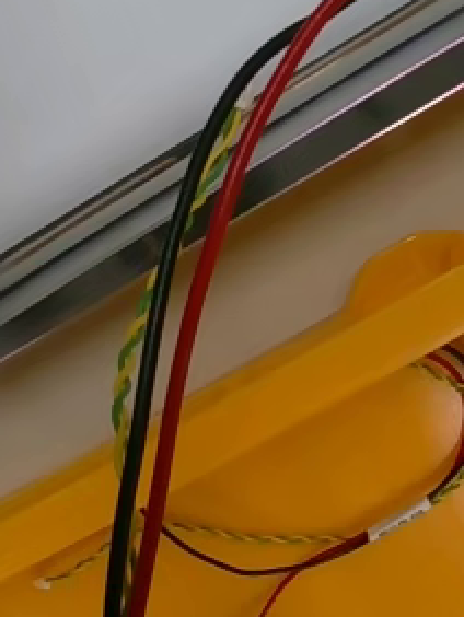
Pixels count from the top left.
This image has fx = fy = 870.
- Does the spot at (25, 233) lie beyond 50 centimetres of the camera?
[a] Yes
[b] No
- b
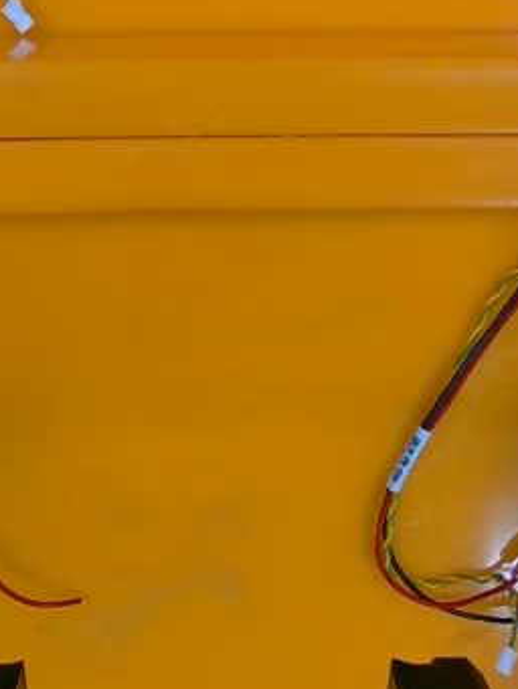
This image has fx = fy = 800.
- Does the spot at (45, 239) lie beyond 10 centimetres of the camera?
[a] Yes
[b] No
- a
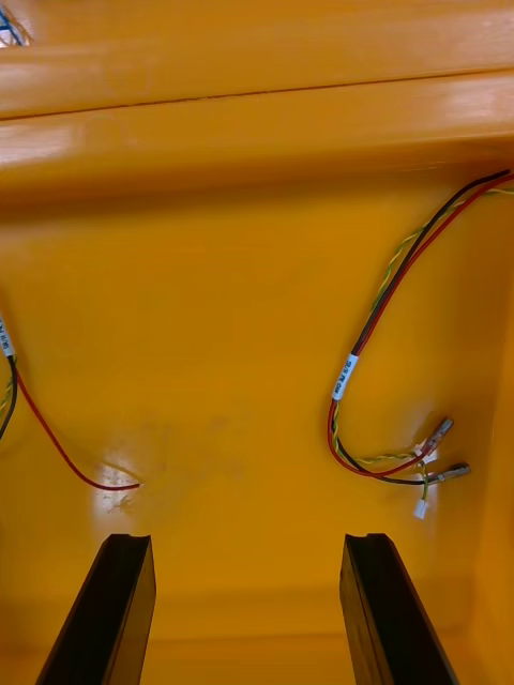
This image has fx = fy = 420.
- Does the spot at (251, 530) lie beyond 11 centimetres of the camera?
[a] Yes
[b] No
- a
